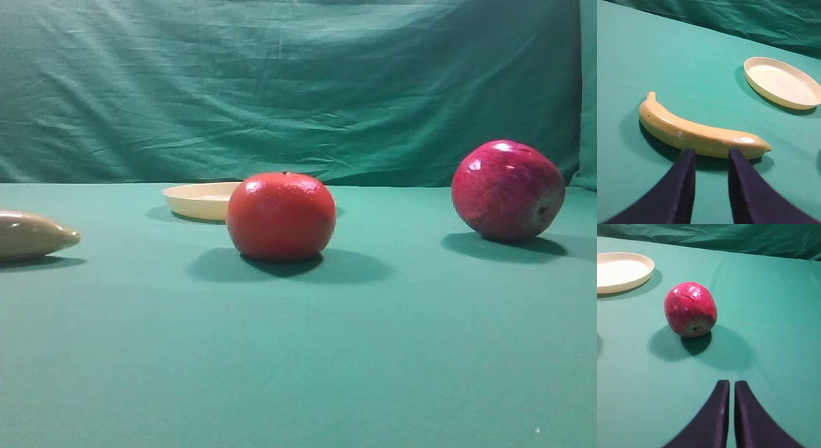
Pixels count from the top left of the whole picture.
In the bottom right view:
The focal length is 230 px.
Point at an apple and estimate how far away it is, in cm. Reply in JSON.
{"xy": [691, 309], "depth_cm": 30.4}
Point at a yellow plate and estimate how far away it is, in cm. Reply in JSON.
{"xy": [615, 270], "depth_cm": 53.7}
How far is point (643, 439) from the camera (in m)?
0.232
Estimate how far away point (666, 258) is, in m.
0.622
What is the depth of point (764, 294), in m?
0.490
